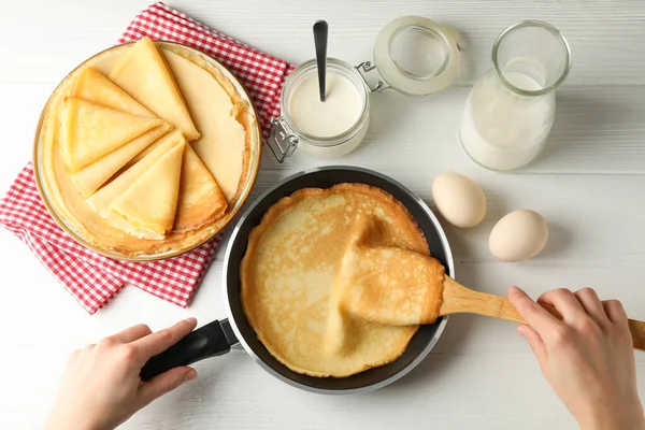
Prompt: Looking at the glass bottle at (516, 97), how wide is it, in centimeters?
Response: 7.8 centimeters

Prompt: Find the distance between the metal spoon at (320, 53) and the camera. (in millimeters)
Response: 924 millimeters

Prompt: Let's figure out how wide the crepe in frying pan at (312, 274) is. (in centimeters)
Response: 17.6 centimeters

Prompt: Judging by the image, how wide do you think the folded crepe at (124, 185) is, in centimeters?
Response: 7.1 centimeters

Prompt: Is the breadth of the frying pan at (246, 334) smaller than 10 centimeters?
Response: No

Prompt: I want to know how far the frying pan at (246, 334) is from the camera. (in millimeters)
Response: 929 millimeters

